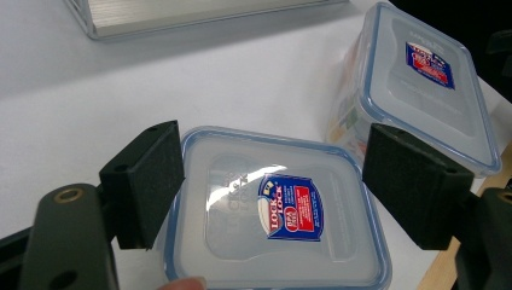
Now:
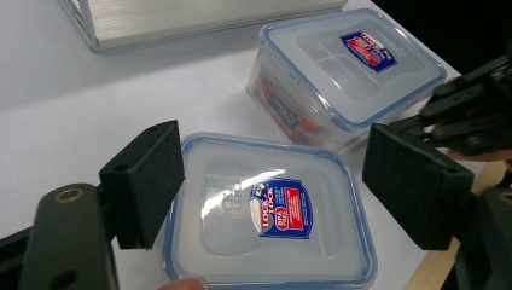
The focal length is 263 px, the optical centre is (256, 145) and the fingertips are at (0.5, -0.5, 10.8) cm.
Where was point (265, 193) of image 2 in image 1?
[273, 192]
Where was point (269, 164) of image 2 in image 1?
[278, 161]
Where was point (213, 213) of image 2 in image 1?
[218, 212]
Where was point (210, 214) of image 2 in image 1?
[215, 214]
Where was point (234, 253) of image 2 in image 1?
[241, 256]
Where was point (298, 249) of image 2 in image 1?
[309, 252]
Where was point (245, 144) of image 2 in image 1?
[252, 139]
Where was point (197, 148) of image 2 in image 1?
[201, 142]
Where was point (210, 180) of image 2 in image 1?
[215, 177]
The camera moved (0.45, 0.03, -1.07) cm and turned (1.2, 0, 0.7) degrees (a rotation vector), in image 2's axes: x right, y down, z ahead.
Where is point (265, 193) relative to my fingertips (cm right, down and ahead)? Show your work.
In image 1: (273, 192)
Lens distortion: small
Corrected for the turn = (273, 192) rotated by (-1.2, 0, -0.7) degrees = (274, 197)
Shift in x = 274 - 265 = 9 px, too small to triangulate
Depth by eye ~ 15.4 cm
Right of the camera = (x - centre x) * depth / focal length = (265 - 256) * 15.4 / 263 = 0.5 cm
Down from the camera = (y - centre y) * depth / focal length = (193 - 145) * 15.4 / 263 = 2.8 cm
Offset = (right, down, depth) - fingertips = (0.5, 2.8, 15.4) - (0.5, -0.5, 10.8) = (0.0, 3.3, 4.6) cm
If I closed now, would that point be between the fingertips? no
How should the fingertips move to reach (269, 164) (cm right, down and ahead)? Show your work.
In image 1: (278, 161)
Lens distortion: small
Corrected for the turn = (278, 161) rotated by (-1.2, 0, -0.7) degrees = (278, 166)
Shift in x = 278 - 269 = 9 px, too small to triangulate
Depth by eye ~ 16.7 cm
Right of the camera = (x - centre x) * depth / focal length = (269 - 256) * 16.7 / 263 = 0.8 cm
Down from the camera = (y - centre y) * depth / focal length = (164 - 145) * 16.7 / 263 = 1.2 cm
Offset = (right, down, depth) - fingertips = (0.8, 1.2, 16.7) - (0.5, -0.5, 10.8) = (0.3, 1.7, 5.9) cm
If I closed now, would that point be between the fingertips? no
